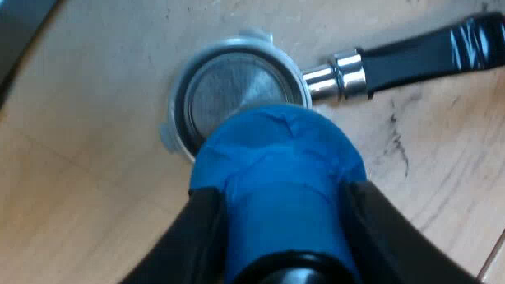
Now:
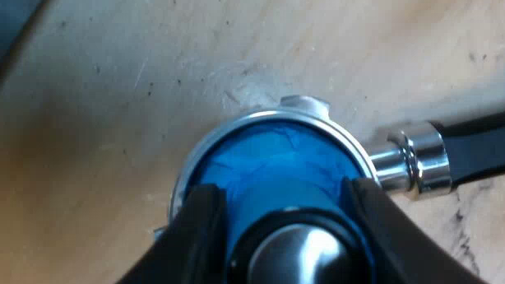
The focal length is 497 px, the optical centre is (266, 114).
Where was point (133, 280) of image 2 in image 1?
on the gripper
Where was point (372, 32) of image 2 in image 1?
out of view
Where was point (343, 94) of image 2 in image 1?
[308, 23]
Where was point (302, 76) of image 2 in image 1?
[278, 8]
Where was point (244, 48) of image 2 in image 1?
out of view
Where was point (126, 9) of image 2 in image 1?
out of view
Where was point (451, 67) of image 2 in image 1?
[392, 7]
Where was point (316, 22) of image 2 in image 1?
out of view
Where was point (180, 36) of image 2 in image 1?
out of view
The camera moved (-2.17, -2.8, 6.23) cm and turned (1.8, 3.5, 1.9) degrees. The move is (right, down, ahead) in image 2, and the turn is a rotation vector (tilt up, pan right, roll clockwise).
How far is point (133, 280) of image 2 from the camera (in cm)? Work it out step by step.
In image 1: it moves with the camera, so can't triangulate
Depth by eye: about 7.8 cm
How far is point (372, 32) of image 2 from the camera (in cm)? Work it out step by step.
In image 1: out of view, so can't triangulate
Depth by eye: about 16.8 cm
